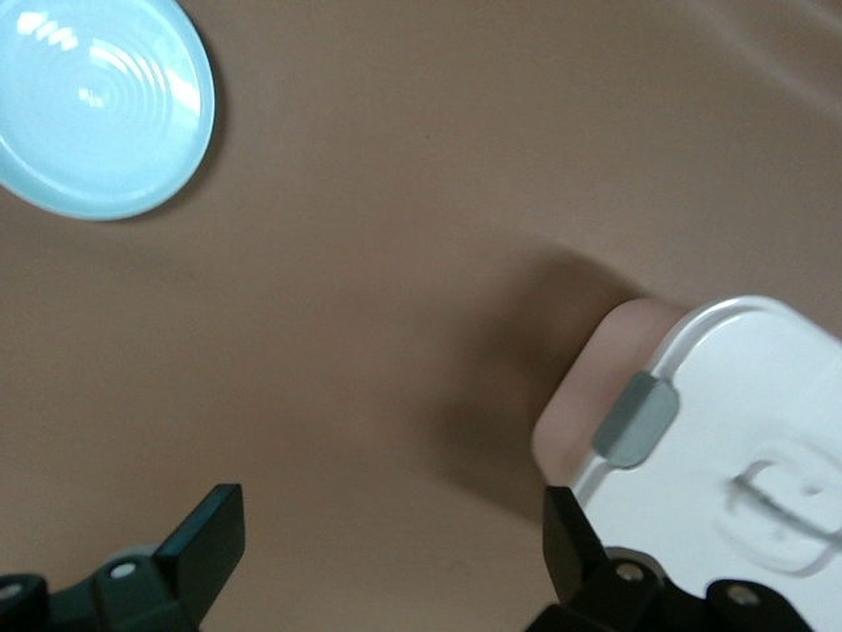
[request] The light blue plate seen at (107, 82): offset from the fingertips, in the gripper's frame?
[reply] 9.0 in left / 8.7 in up / 9.2 in forward
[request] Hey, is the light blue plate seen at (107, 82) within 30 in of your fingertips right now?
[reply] Yes
